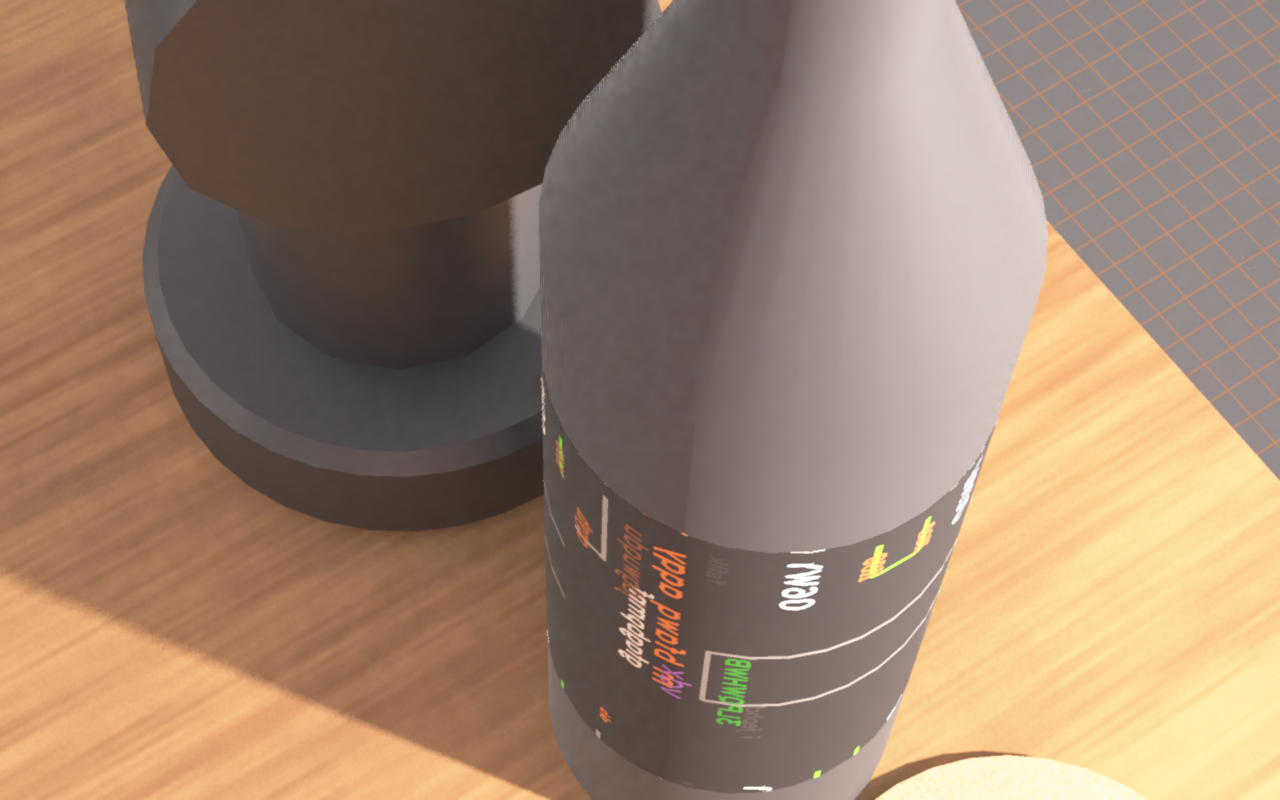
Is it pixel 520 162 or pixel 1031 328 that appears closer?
pixel 520 162

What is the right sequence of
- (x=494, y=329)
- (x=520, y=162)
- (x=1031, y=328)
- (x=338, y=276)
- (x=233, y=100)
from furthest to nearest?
(x=1031, y=328) → (x=494, y=329) → (x=338, y=276) → (x=520, y=162) → (x=233, y=100)

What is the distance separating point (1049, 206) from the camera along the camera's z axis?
165.0 cm

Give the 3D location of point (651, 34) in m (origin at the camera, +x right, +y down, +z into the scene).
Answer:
(0.002, -0.050, 0.314)

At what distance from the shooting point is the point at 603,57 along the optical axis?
39.6cm

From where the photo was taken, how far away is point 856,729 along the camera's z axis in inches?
17.27

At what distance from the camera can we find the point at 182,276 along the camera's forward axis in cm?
51.0

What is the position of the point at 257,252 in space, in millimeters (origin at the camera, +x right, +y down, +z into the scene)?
(-82, -32, 489)

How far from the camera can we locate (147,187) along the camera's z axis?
0.563m

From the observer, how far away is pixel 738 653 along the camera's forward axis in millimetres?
388

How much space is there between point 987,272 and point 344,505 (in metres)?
0.223

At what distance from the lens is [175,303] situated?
50.6cm

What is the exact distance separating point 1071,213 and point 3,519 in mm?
1228

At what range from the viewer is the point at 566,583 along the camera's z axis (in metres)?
0.411

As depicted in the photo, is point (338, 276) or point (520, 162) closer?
point (520, 162)

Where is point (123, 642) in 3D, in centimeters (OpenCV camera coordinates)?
(-11.4, 5.4, 50.4)

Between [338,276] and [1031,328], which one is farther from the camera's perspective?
[1031,328]

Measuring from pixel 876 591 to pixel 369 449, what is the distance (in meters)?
0.151

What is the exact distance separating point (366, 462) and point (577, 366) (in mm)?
162

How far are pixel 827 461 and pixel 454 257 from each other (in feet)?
0.520

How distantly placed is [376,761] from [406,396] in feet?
0.259

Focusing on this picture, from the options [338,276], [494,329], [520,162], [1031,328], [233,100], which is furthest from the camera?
[1031,328]

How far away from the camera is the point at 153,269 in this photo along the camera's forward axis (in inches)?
20.16
